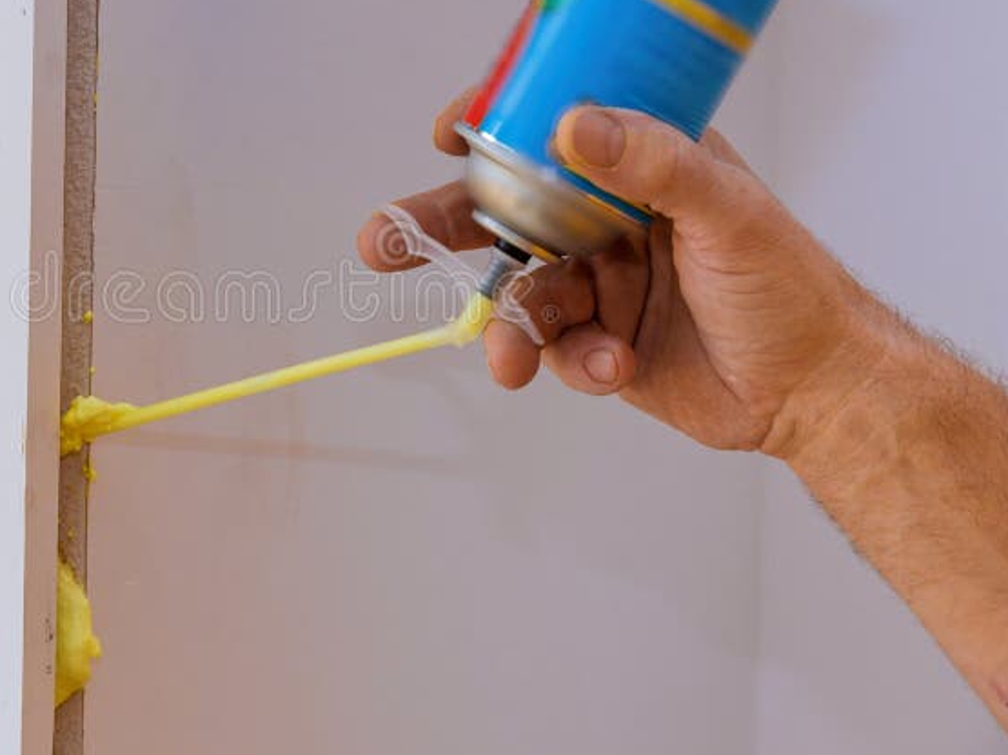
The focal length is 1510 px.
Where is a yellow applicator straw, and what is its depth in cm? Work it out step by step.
Location: (336, 363)
Edges: (60, 443), (522, 265)
Size in the image = √((522 - 60)² + (443 - 265)²) = 495 px
Real size ≈ 14.0 cm
Depth = focal length · real size / size in the image = 1510 · 14.0 / 495 = 42.7 cm
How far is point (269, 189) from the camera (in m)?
0.538
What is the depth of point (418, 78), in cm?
59.2
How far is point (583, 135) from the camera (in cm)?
36.4
